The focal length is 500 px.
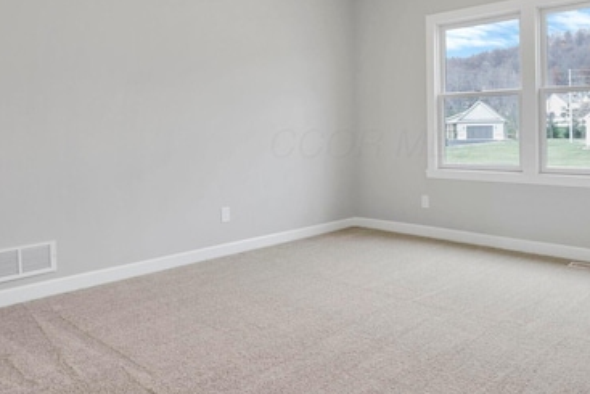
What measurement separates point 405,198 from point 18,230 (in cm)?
322

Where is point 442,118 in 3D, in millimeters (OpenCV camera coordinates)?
(1445, -766, 4705)

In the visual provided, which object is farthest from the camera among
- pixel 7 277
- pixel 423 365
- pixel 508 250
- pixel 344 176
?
pixel 344 176

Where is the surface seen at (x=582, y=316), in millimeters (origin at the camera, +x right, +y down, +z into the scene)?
(1613, 669, 2698)

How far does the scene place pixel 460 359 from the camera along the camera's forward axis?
7.59 ft

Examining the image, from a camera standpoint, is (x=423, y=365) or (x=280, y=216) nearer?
(x=423, y=365)

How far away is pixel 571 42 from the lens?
12.1ft

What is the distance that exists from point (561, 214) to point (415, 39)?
2163 millimetres

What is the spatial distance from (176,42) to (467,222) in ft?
9.68

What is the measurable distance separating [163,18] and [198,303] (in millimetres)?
2149

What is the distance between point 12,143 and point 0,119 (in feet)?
0.52

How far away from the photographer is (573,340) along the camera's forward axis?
2.42 metres

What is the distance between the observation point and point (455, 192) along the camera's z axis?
4.59 metres

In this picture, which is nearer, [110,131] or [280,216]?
[110,131]

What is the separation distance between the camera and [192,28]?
4103 millimetres

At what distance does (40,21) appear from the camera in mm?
3411

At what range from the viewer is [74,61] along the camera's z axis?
11.7ft

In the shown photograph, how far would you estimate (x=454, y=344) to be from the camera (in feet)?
8.09

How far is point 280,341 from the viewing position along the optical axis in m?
2.66

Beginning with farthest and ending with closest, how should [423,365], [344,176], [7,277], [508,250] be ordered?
1. [344,176]
2. [508,250]
3. [7,277]
4. [423,365]

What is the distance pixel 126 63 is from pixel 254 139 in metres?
1.26

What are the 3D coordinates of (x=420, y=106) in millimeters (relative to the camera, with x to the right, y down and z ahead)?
(1245, -891, 4798)

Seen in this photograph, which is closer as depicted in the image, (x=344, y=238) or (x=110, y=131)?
(x=110, y=131)
